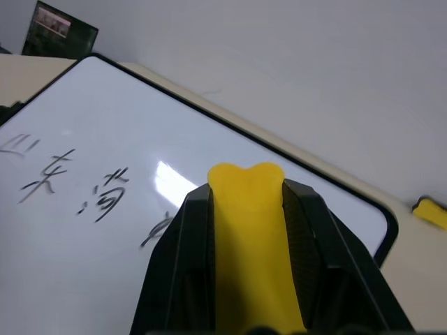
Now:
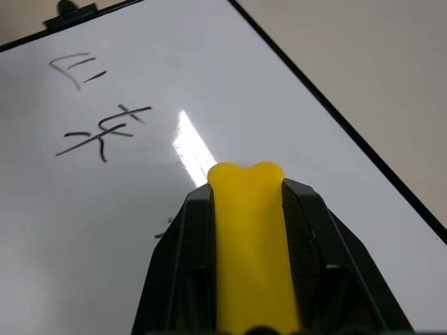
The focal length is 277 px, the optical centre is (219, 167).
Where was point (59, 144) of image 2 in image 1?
[19, 195]
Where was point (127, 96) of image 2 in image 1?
[56, 148]
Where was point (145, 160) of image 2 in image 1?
[78, 180]
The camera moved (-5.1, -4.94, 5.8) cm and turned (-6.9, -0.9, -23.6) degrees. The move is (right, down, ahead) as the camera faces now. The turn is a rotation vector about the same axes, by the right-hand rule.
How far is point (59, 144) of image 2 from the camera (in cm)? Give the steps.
Same point in image 1: (19, 195)
Lens distortion: small
With the camera's turn undone = (19, 195) rotated by (6.9, 0.9, 23.6) degrees = (35, 81)
Shift in y = 81 − 144 = -63 px
Pixels from centre = 81 − 167 = -86 px
Depth = (focal length × move down − pixels from centre × move ahead) ÷ shift = (277 × (-4.94) − (-86) × 5.8) ÷ (-63) = (-1368.38 − (-498.8)) ÷ (-63) = -869.58 ÷ (-63) = 13.8 cm
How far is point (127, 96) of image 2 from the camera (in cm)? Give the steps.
Same point in image 1: (56, 148)
Lens distortion: small
With the camera's turn undone = (56, 148) rotated by (6.9, 0.9, 23.6) degrees = (85, 51)
Shift in y = 51 − 96 = -45 px
Pixels from centre = 51 − 167 = -116 px
Depth = (focal length × move down − pixels from centre × move ahead) ÷ shift = (277 × (-4.94) − (-116) × 5.8) ÷ (-45) = (-1368.38 − (-672.8)) ÷ (-45) = -695.58 ÷ (-45) = 15.5 cm
